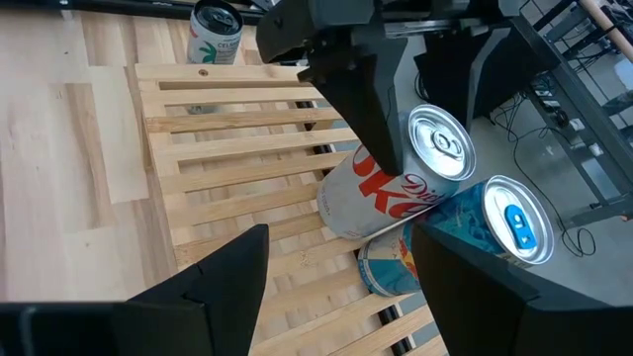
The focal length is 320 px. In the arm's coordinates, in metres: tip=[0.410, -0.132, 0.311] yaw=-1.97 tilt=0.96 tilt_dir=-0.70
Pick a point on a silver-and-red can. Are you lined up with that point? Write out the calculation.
Silver-and-red can: pixel (366, 198)
Spot straight below the gripper: (213, 328)
Offset right in the image ≈ 0.061 m
Offset up in the image ≈ 0.065 m
Image right, in the arm's axes = (cos(yaw), sin(yaw)) = (cos(-1.97), sin(-1.97)) = (-0.389, -0.921)
Image up, in the arm's axes = (-sin(yaw), cos(yaw)) = (0.921, -0.389)
Move = offset right * image right + offset up * image up = 0.061 * (-0.389, -0.921) + 0.065 * (0.921, -0.389) = (0.036, -0.081) m
New position = tip + move = (0.410, -0.132) + (0.036, -0.081) = (0.446, -0.213) m
Distance to move = sqrt(0.036^2 + (-0.081)^2) = 0.089 m
Lined up (within 0.02 m)? 0.089 >= 0.02, so no
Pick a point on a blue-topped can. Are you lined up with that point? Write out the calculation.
Blue-topped can: pixel (493, 216)
Spot straight below the gripper: (213, 328)
Offset right in the image ≈ 0.100 m
Offset up in the image ≈ 0.033 m
Image right, in the arm's axes = (cos(yaw), sin(yaw)) = (cos(-1.97), sin(-1.97)) = (-0.389, -0.921)
Image up, in the arm's axes = (-sin(yaw), cos(yaw)) = (0.921, -0.389)
Move = offset right * image right + offset up * image up = 0.100 * (-0.389, -0.921) + 0.033 * (0.921, -0.389) = (-0.009, -0.105) m
New position = tip + move = (0.410, -0.132) + (-0.009, -0.105) = (0.401, -0.237) m
Distance to move = sqrt((-0.009)^2 + (-0.105)^2) = 0.105 m
Lined up (within 0.02 m)? 0.105 >= 0.02, so no
